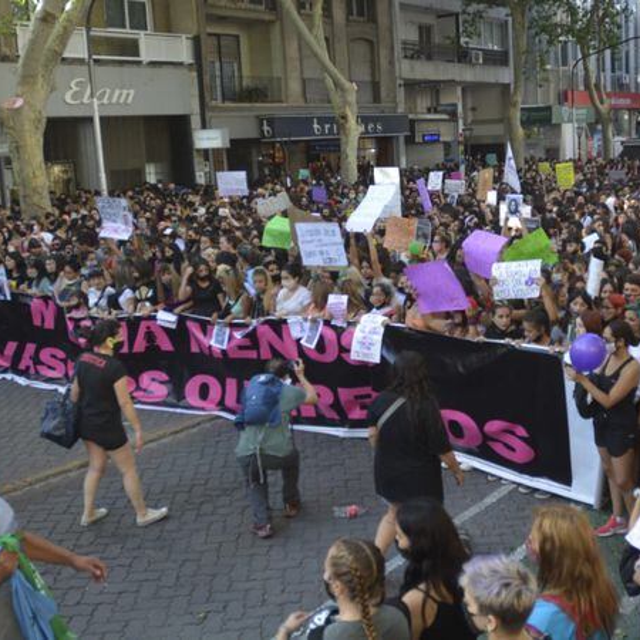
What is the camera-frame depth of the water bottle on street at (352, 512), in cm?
677.7
